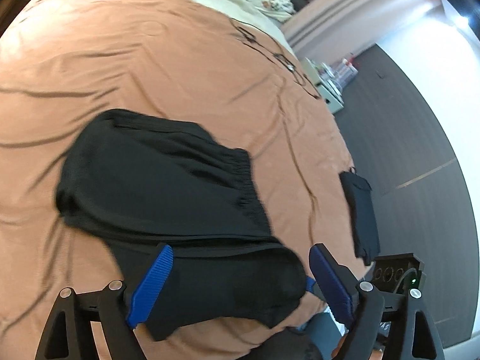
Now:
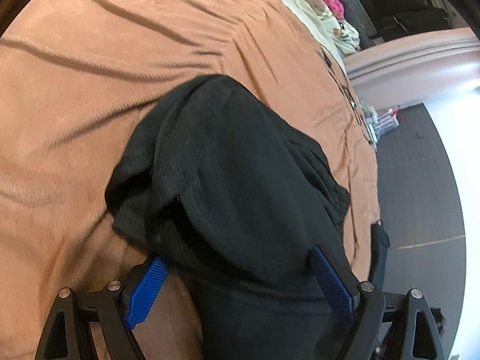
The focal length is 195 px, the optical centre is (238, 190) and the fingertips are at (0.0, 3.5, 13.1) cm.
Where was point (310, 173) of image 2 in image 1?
[182, 150]
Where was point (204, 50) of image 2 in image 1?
[101, 93]
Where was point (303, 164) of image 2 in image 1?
[172, 147]
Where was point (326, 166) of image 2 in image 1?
[205, 138]
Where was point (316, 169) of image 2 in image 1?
[190, 144]
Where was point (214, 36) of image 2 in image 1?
[110, 76]
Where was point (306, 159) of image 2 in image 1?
[178, 140]
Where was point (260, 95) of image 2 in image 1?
[152, 107]
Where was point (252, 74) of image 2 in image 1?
[144, 92]
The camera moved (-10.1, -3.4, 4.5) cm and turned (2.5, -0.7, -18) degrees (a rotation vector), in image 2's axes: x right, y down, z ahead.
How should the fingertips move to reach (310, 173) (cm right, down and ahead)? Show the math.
Match in image 1: (182, 150)
Lens distortion: small
With the camera's turn undone = (182, 150) rotated by (-2.5, 0.7, 18) degrees = (199, 144)
Disparity in x = 199 - 310 = -111 px
Pixels from centre = 199 - 238 = -39 px
Depth = (focal length * move right - pixels from centre * move ahead) / disparity = (195 * (-10.1) - (-39) * 4.5) / (-111) = (-1969.5 - (-175.5)) / (-111) = -1794 / (-111) = 16.2 cm
Right of the camera ≈ 6.3 cm
Down from the camera ≈ -1.5 cm
From the fingertips = (right, down, depth) - fingertips = (6.3, -1.5, 16.2) - (0.0, 3.5, 13.1) = (6.3, -5.0, 3.1) cm
Between the fingers? no
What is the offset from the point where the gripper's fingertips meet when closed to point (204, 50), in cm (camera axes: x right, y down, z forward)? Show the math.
Match in image 1: (101, 93)
Lens distortion: too large to triangulate
Depth by eye ≈ 15.7 cm
Right of the camera ≈ -3.4 cm
Down from the camera ≈ -14.0 cm
From the fingertips = (right, down, depth) - fingertips = (-3.4, -14.0, 15.7) - (0.0, 3.5, 13.1) = (-3.4, -17.5, 2.6) cm
Between the fingers? no
